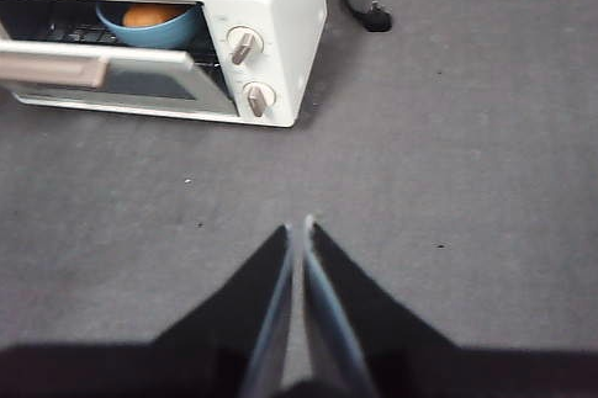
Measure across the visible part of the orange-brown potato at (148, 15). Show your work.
Actual size ≈ 5.7 cm
Edge pixels: (123, 15), (179, 15)
Size in pixels = 179 − 123 = 56 px
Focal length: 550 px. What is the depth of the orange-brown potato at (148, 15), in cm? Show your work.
Depth = focal length × actual size ÷ size in pixels = 550 × 5.7 ÷ 56 = 56.0 cm
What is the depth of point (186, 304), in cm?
53.4
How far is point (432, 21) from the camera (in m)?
0.76
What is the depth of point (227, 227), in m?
0.58
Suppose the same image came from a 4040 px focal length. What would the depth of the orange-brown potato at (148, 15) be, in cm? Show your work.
Depth = focal length × actual size ÷ size in pixels = 4040 × 5.7 ÷ 56 = 411.2 cm
